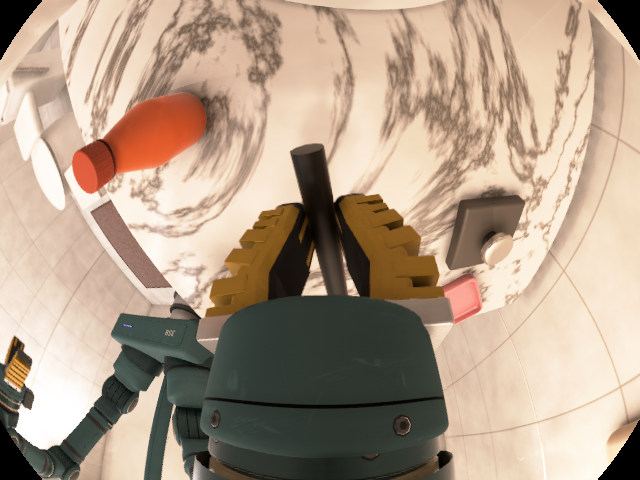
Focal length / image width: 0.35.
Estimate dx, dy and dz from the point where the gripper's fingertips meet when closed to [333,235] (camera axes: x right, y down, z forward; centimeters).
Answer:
(0.5, 0.1, -0.1)

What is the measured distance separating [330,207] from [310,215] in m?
0.011

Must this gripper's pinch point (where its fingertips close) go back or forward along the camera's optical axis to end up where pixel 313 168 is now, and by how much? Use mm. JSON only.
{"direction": "back", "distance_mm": 27}

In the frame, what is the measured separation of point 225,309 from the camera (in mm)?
68

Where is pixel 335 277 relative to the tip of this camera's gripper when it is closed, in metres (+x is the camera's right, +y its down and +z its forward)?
(0.008, 0.027, 0.019)

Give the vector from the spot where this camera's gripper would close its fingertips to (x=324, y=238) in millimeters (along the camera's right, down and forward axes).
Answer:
(0, 3, -2)

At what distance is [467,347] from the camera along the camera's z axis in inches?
28.68

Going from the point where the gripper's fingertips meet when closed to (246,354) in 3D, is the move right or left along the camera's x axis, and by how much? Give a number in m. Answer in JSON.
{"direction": "left", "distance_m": 0.017}

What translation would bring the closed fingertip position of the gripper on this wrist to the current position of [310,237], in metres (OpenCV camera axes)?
(-0.007, 0.002, 0.004)

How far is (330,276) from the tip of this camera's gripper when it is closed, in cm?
3.2

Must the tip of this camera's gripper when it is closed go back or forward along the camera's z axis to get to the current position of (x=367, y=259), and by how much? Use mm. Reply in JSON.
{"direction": "back", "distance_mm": 40}

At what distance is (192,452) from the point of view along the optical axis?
0.769 ft

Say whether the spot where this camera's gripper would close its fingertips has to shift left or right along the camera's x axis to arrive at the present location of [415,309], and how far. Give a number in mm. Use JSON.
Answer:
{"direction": "right", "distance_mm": 24}

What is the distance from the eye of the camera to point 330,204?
10.6 centimetres

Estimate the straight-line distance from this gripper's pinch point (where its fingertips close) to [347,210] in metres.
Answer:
0.022

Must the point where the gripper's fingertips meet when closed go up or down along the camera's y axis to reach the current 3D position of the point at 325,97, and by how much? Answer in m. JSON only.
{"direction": "up", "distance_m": 0.123}

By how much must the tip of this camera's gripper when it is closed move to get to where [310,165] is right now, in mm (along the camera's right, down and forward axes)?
(-6, -28, -28)

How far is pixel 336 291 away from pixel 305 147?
3.72 inches

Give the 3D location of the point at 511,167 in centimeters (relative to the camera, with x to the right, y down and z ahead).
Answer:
(24.2, -9.1, 19.4)
